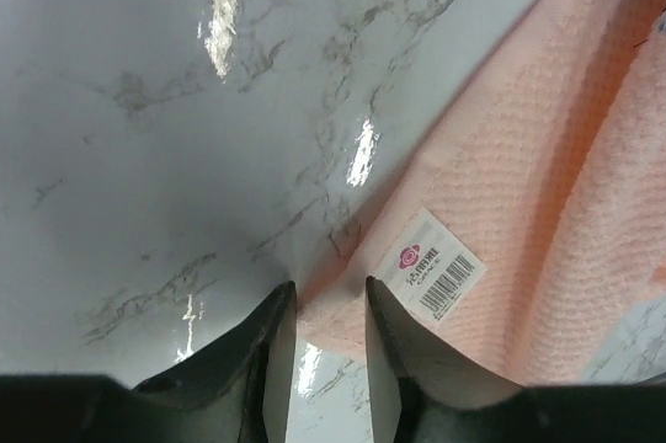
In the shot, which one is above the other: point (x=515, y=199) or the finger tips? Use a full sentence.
In the shot, point (x=515, y=199) is above the finger tips.
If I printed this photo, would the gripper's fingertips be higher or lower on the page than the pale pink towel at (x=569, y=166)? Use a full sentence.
In the photo, the gripper's fingertips appear lower than the pale pink towel at (x=569, y=166).
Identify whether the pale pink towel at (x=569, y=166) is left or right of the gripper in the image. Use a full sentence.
With the gripper as reference, the pale pink towel sits to the right.
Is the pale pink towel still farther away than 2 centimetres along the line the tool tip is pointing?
yes
